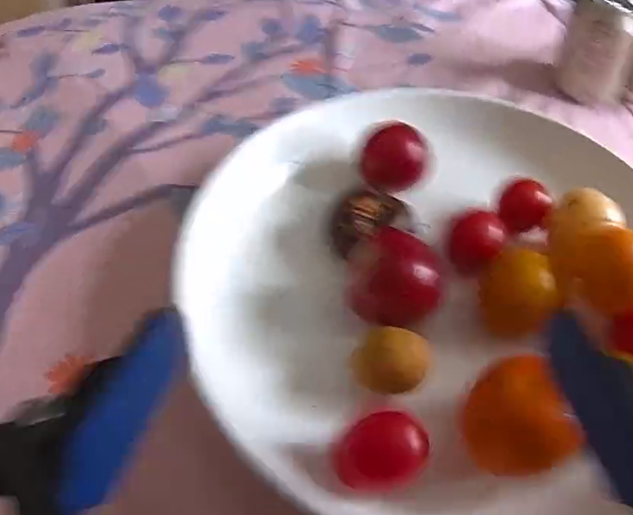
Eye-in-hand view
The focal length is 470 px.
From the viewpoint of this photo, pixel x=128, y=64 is 14in away.
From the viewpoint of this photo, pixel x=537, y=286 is 7in away.
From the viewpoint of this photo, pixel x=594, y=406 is 3in away.
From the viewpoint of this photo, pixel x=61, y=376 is 7in away.
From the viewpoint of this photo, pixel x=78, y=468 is 3in away.
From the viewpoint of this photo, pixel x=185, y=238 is 7in away.
